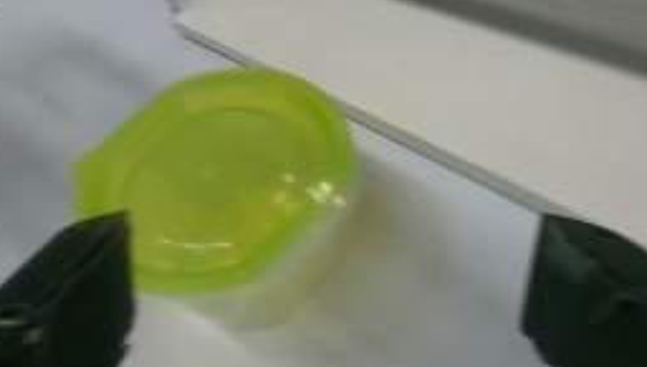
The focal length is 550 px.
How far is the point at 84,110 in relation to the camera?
34.1cm

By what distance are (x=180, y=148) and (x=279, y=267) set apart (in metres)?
0.07

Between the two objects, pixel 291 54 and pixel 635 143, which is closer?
pixel 635 143

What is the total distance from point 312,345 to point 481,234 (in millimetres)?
82

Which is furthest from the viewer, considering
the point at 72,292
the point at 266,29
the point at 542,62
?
the point at 266,29

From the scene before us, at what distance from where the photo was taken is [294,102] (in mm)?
208

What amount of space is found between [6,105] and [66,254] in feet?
1.13

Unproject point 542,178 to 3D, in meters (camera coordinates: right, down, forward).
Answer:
(0.085, -0.001, 0.224)

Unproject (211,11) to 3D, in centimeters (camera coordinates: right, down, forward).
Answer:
(-7.3, -11.1, 35.8)

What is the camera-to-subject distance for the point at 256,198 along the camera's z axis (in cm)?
18.8

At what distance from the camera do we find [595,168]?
0.22m

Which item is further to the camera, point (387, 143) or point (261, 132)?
point (387, 143)

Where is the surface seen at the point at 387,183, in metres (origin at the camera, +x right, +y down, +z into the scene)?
(0.029, 0.000, 0.254)

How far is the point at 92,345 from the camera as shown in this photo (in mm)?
75

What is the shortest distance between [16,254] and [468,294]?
0.23 metres

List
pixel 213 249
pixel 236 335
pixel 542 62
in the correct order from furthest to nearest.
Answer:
pixel 542 62 > pixel 236 335 > pixel 213 249

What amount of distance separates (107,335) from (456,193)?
187mm

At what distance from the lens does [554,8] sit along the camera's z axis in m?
0.29

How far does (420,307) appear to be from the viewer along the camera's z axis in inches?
8.34

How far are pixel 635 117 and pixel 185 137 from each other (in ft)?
0.59

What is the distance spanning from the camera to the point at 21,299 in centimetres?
6.6

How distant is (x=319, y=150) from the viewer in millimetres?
191

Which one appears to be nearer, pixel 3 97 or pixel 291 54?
pixel 291 54
